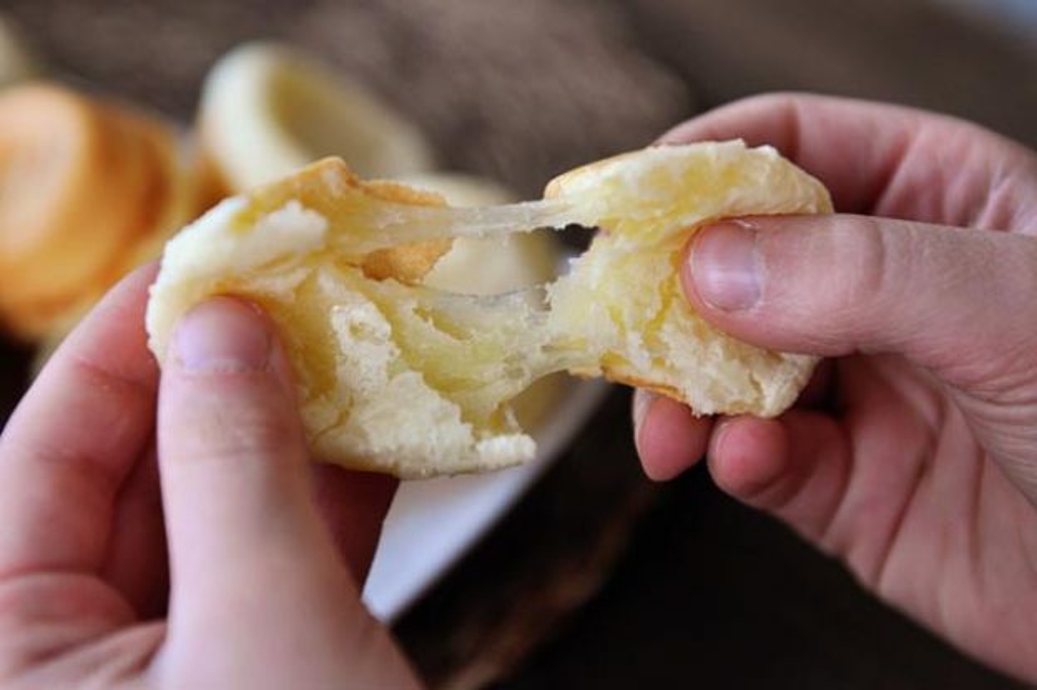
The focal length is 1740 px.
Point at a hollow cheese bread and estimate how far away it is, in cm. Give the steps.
Pixel: (482, 346)
Opposite edges: (148, 321), (826, 211)
Size in the image = √((826 - 148)² + (321 - 211)²) = 687 px
True size ≈ 9.5 cm
Depth = focal length × true size / size in the image = 1740 × 9.5 / 687 = 24.1 cm
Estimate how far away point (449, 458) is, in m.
0.24
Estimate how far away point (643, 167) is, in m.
0.23
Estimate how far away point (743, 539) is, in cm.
37.0
